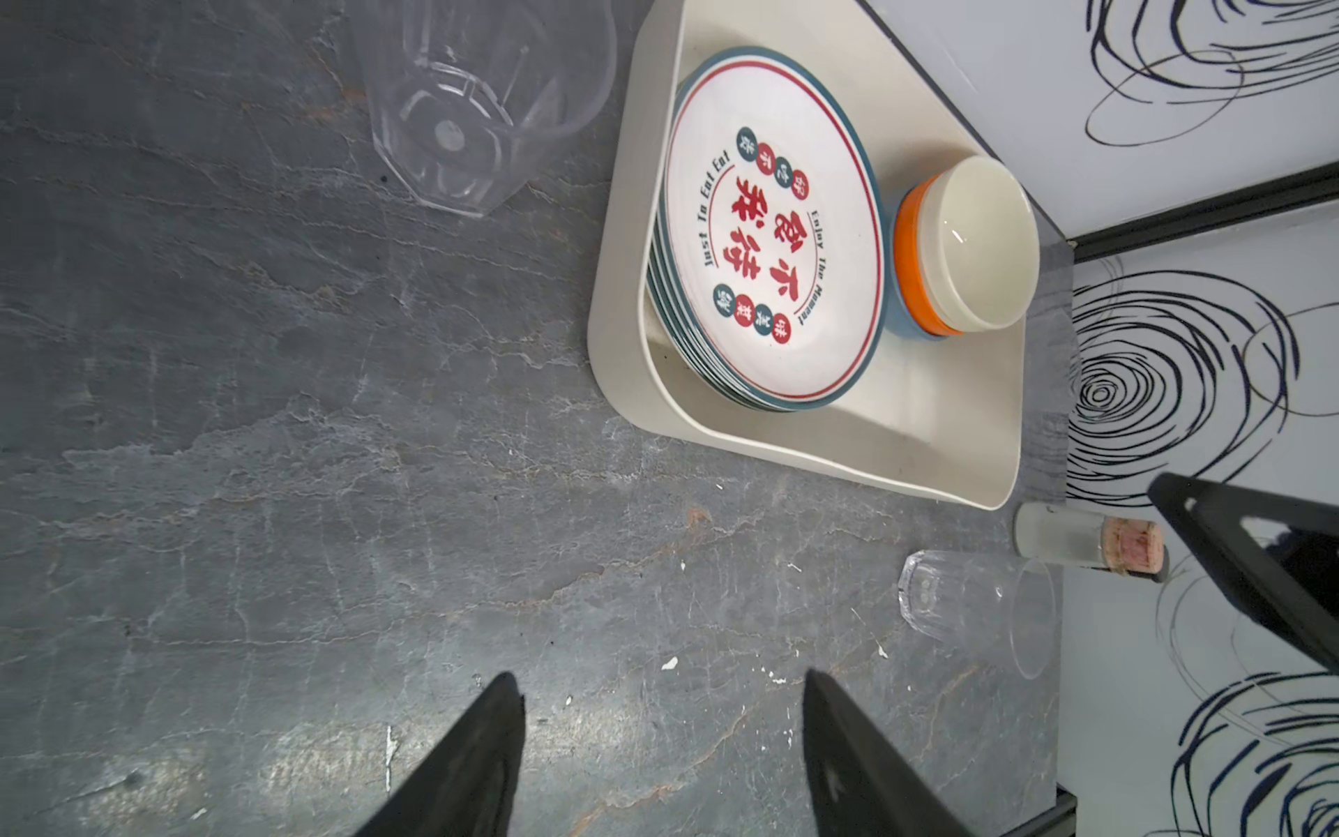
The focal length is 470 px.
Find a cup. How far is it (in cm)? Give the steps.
Pixel: (485, 77)
Edge pixels: (369, 108), (600, 108)
Size in pixels = 600 − 369 = 231 px
Physical size ≈ 11.6 cm
Distance from the camera = focal length × physical size ÷ size in pixels = 470 × 11.6 ÷ 231 = 23.6 cm
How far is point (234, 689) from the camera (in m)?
0.18
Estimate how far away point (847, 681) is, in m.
0.37
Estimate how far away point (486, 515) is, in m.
0.23
